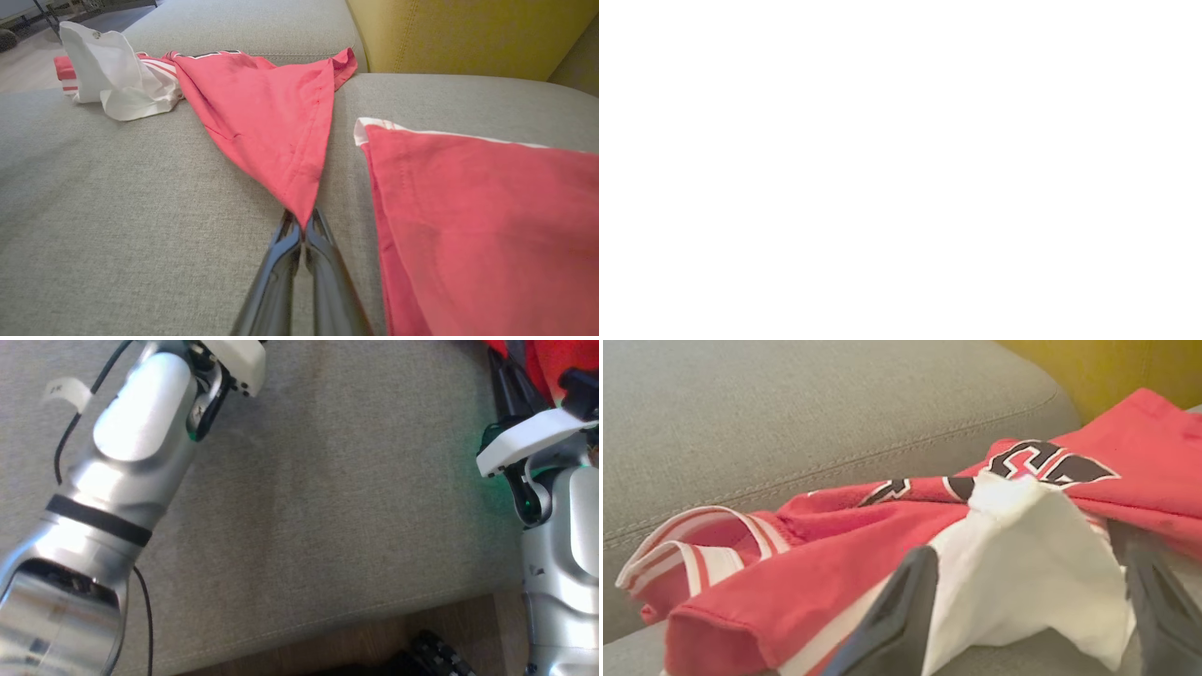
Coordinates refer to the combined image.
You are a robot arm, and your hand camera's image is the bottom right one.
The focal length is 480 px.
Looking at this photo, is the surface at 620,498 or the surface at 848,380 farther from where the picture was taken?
The surface at 848,380

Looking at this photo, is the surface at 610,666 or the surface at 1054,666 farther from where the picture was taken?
The surface at 610,666

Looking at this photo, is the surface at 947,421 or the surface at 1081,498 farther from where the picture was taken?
The surface at 947,421

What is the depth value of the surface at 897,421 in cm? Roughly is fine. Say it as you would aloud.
Forty-three centimetres

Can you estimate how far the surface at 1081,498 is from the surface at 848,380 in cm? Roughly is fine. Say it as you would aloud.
Thirty-one centimetres

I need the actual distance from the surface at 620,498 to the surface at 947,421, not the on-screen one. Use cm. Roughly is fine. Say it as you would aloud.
Twenty-five centimetres

